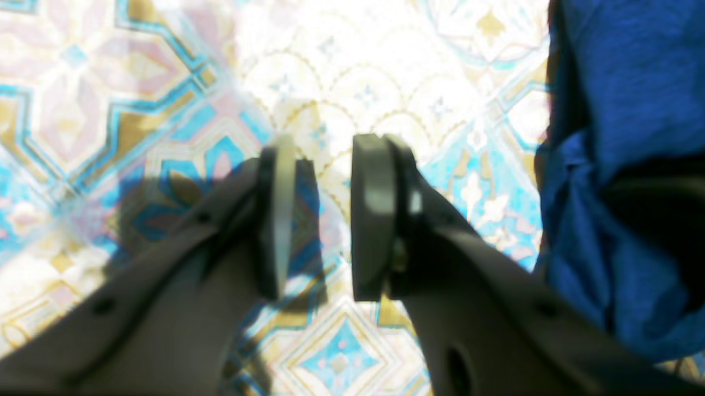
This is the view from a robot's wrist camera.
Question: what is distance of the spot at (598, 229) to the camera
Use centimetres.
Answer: 20.8

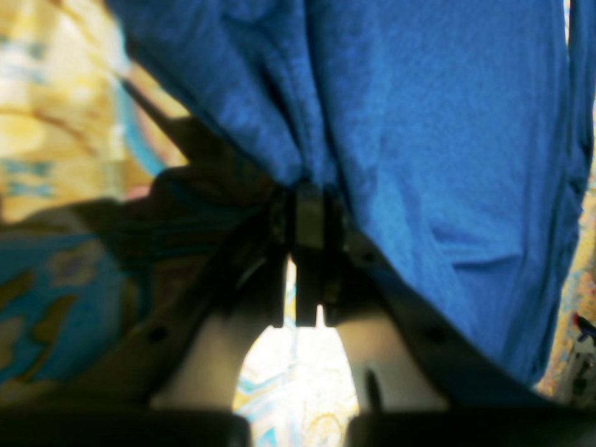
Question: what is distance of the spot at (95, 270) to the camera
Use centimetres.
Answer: 10.2

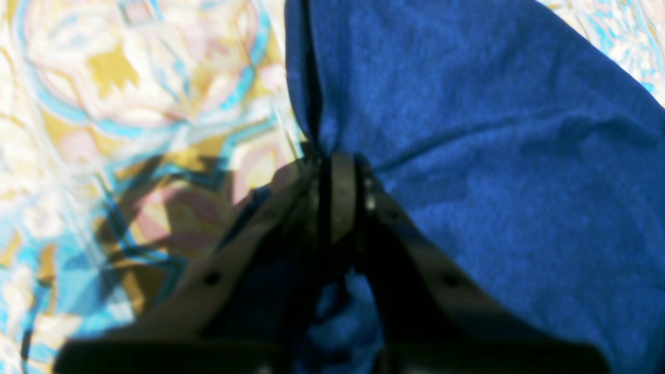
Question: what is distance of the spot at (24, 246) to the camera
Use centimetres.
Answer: 9.2

